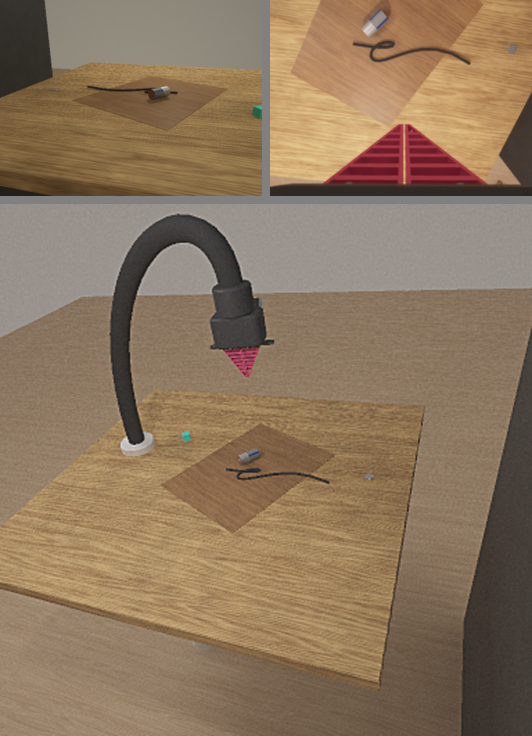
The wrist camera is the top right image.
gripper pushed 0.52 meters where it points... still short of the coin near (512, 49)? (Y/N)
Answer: N
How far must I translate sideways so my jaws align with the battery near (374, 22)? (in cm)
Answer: 5.3 left
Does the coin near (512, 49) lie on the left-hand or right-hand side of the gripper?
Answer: right
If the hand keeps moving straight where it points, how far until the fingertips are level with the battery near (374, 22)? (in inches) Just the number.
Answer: 9.0
